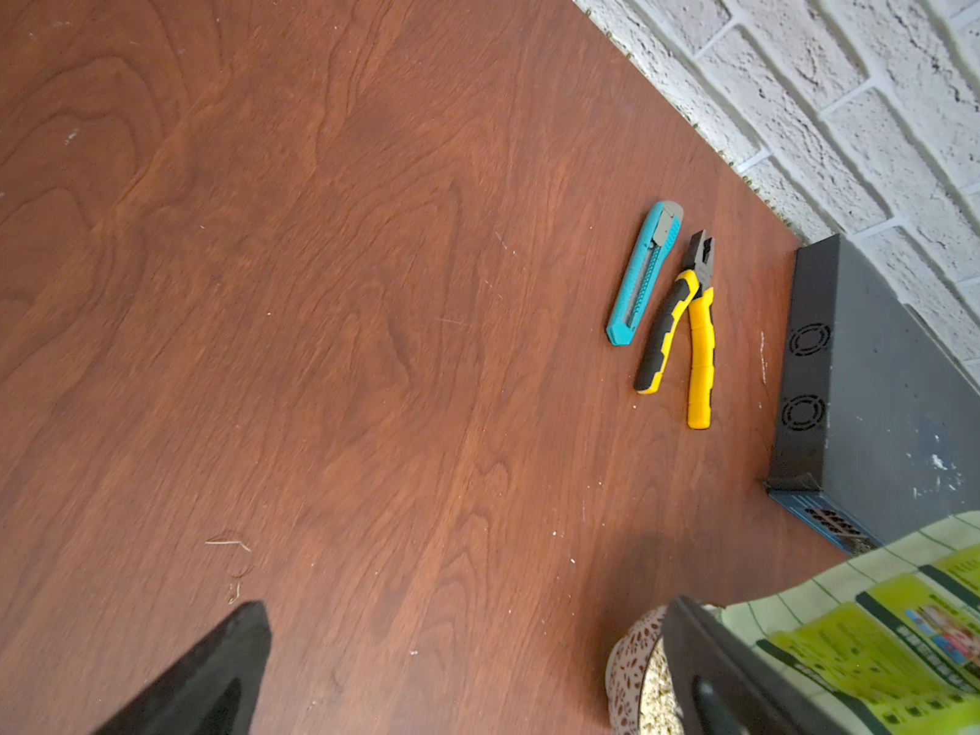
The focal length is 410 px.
Input: Would moving the gripper 20 cm in its pointing direction leave it still before the teal utility knife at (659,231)?
Output: yes
Input: The teal utility knife is on the left or the right of the end effector?
Output: right
Input: how far is the teal utility knife off the gripper line vertically in the hand cam
I need it in cm. Count up as positive.
Output: +3.3
